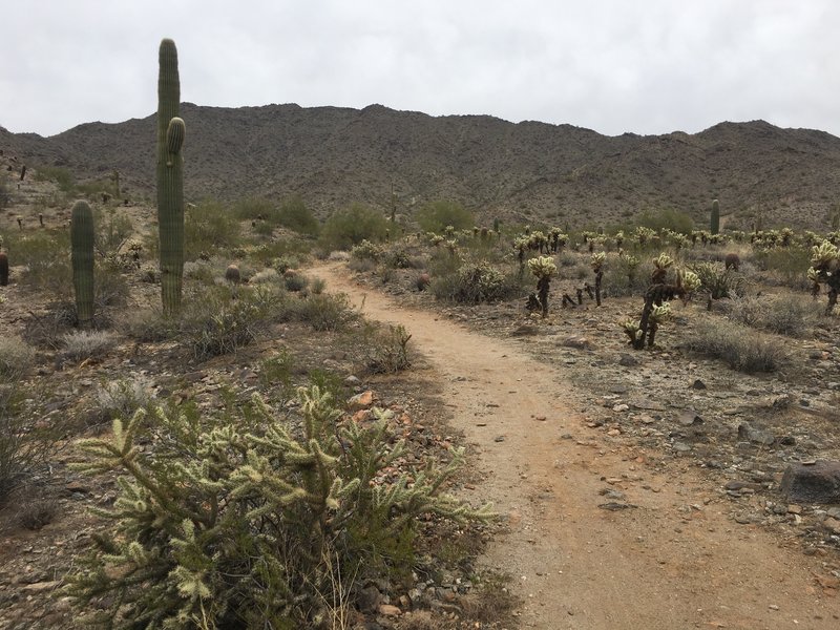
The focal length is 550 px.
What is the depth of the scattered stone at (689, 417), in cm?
545.1
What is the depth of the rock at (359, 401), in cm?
597.3
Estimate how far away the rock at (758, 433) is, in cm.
496.9
